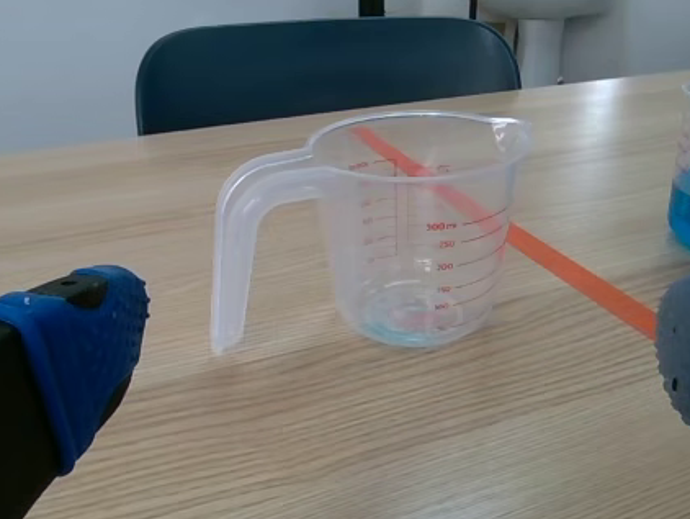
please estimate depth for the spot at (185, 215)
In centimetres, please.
44cm
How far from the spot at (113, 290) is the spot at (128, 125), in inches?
53in
